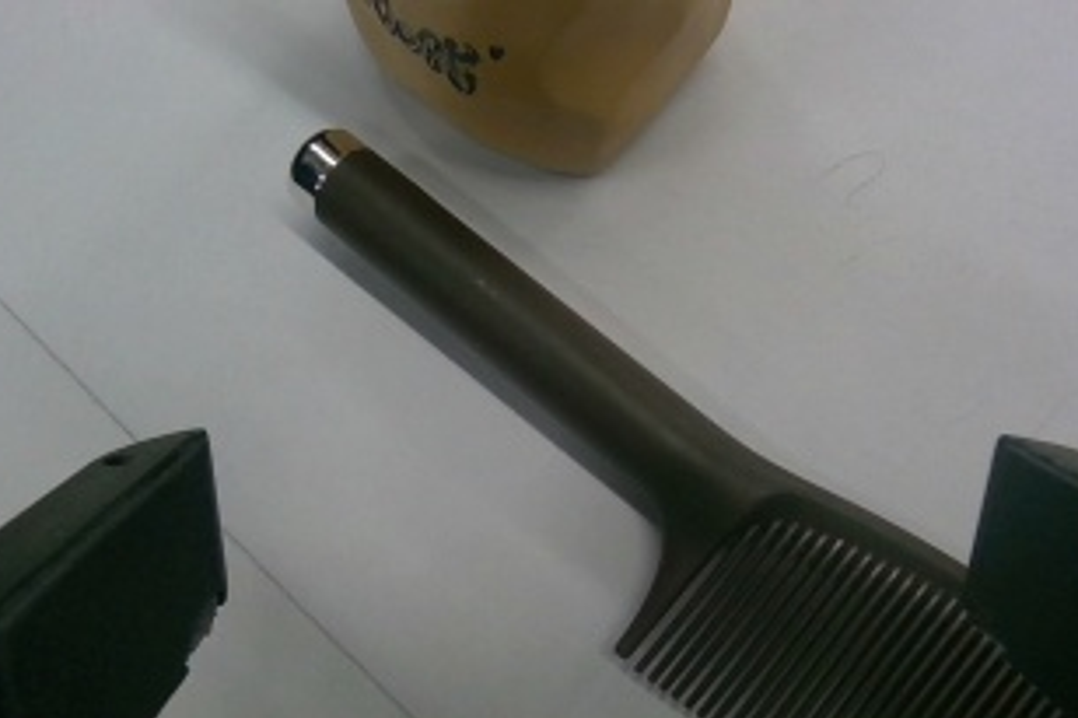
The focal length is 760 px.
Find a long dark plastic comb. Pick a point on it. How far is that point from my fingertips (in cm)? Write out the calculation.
Where the fingertips would meet: pixel (580, 463), depth ≈ 11.2 cm
Long dark plastic comb: pixel (806, 635), depth ≈ 13.7 cm
Ahead = object depth − fingertip depth = 13.7 − 11.2 = 2.5 cm
Right of the fingertips ≈ 4.3 cm
Down from the fingertips ≈ 3.2 cm
Total distance = √(ahead² + right² + down²) = √(2.5² + 4.3² + 3.2²) = 5.9 cm
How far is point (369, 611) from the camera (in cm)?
15.1
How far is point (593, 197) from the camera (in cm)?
17.1
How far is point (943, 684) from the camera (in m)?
0.133
